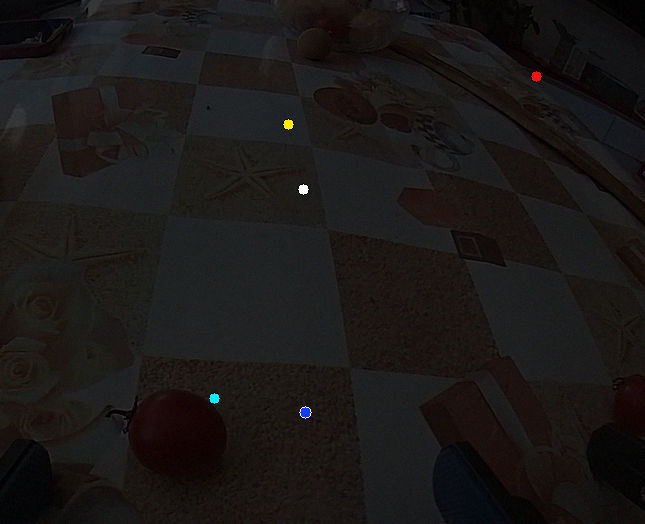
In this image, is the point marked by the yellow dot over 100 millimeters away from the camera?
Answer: Yes
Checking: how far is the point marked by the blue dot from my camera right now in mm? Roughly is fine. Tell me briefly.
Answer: Around 132 millimeters.
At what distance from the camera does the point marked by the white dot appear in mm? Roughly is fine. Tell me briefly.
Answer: It's roughly 211 millimeters from the lens.
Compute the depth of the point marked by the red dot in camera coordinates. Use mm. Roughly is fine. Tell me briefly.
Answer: It's 1881 millimeters away.
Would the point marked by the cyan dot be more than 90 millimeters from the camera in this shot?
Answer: Yes
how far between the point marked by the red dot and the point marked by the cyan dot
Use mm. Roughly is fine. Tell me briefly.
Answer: Around 2201 millimeters.
